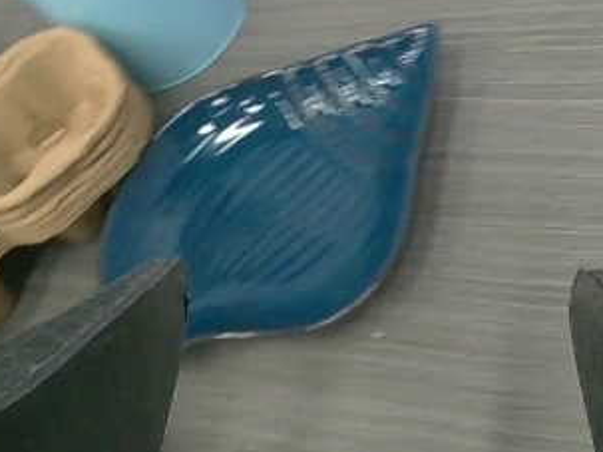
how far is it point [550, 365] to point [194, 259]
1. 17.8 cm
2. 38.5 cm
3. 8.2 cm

1. 17.8 cm

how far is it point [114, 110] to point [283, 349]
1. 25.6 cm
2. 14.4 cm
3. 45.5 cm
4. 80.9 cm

2. 14.4 cm

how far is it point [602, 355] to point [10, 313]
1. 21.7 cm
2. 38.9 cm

2. 38.9 cm

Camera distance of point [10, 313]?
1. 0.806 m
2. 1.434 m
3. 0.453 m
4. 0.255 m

3. 0.453 m

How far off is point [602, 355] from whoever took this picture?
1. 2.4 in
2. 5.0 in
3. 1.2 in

2. 5.0 in

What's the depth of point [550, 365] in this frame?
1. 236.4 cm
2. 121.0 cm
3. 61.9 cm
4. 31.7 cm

4. 31.7 cm

